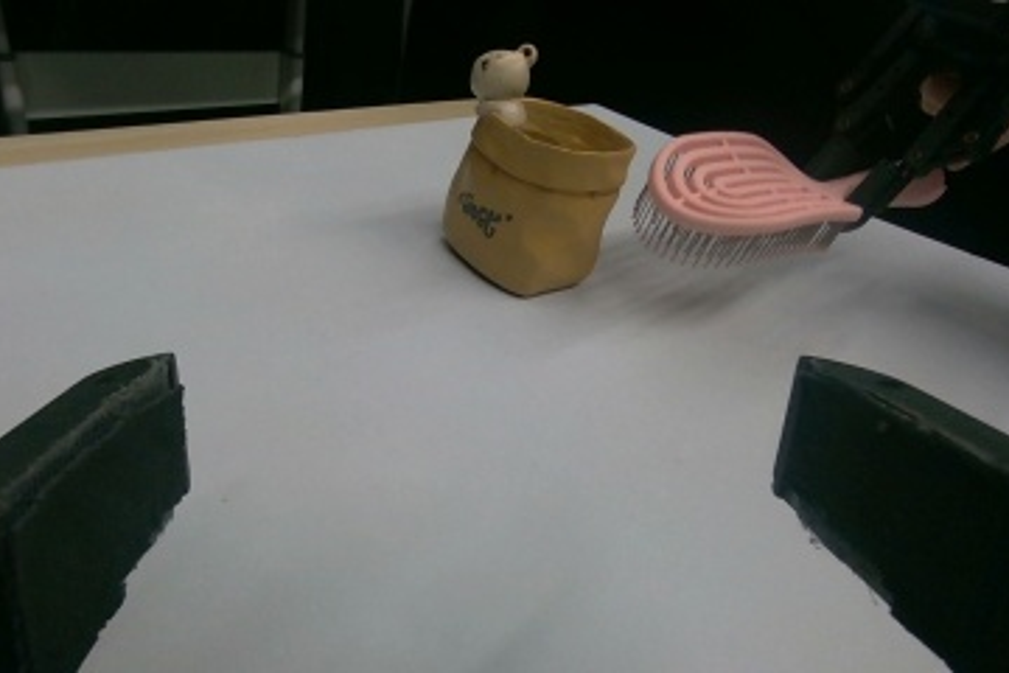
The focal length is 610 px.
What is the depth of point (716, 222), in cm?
27.4
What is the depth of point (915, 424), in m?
0.069
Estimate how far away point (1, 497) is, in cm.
5.4
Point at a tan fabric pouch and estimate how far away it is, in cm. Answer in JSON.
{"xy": [542, 169], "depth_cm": 26.8}
